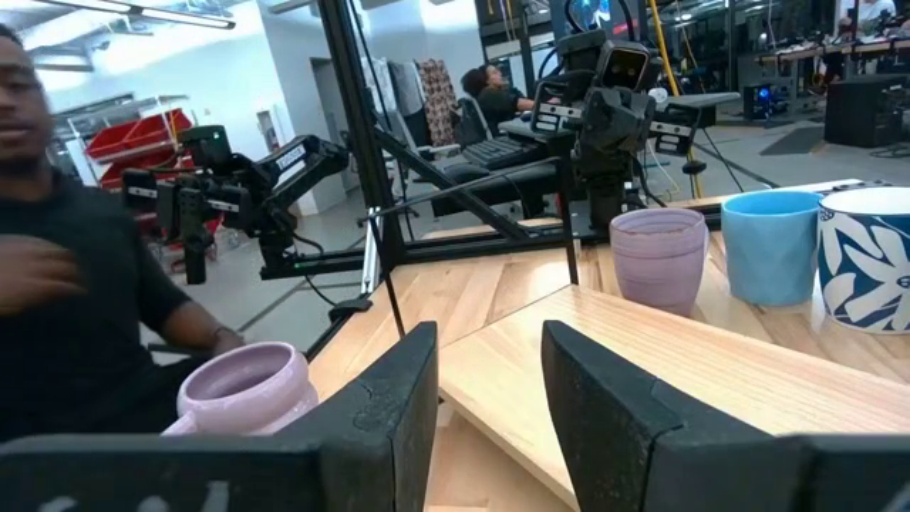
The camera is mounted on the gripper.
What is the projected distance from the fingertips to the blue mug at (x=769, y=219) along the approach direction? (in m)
0.314 metres

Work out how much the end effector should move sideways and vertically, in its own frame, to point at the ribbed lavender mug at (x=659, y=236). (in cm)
Right 18.0 centimetres, down 7.4 centimetres

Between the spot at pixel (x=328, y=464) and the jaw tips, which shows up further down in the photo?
The spot at pixel (x=328, y=464)

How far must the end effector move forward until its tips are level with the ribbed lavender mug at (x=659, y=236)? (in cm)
30.8 centimetres

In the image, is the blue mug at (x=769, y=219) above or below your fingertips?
Above

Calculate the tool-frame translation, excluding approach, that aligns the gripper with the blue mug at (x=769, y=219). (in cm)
Right 28.4 centimetres, down 6.0 centimetres

